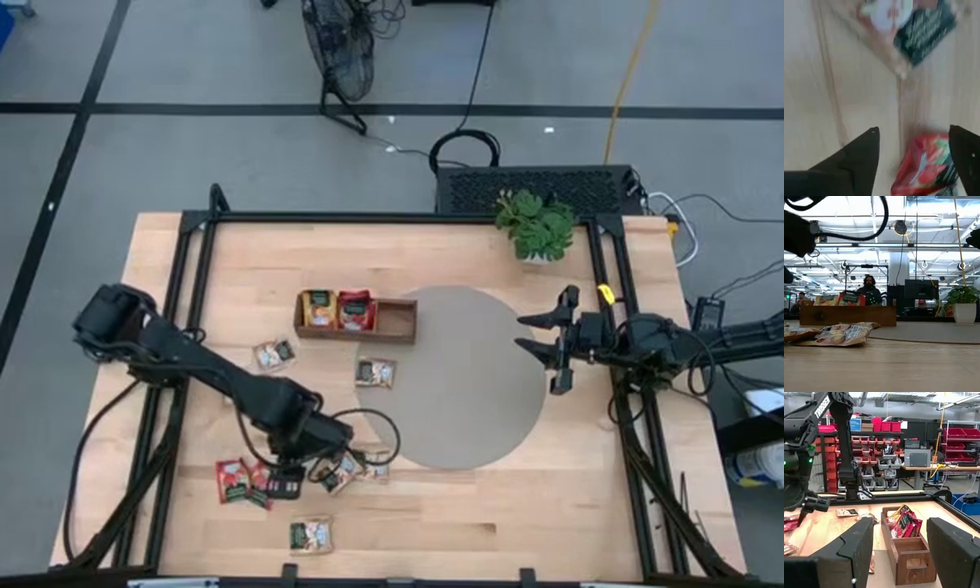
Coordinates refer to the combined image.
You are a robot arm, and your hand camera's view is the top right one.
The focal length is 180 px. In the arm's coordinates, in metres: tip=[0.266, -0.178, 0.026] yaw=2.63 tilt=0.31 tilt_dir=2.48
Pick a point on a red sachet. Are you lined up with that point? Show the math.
Red sachet: pixel (925, 166)
Where the gripper would land: (897, 110)
Error right in the image ≈ 0.027 m
Error up in the image ≈ -0.064 m
Image right, in the arm's axes = (cos(yaw), sin(yaw)) = (cos(2.63), sin(2.63)) = (-0.872, 0.490)
Image up, in the arm's axes = (-sin(yaw), cos(yaw)) = (-0.490, -0.872)
Move = error right · image right + error up · image up = 0.027 · (-0.872, 0.490) + (-0.064) · (-0.490, -0.872) = (0.008, 0.069) m
Target = tip + move = (0.266, -0.178) + (0.008, 0.069) = (0.274, -0.109) m
Distance to move = √(0.008² + 0.069²) = 0.069 m
Lined up (within 0.02 m)? 0.069 ≥ 0.02, so no
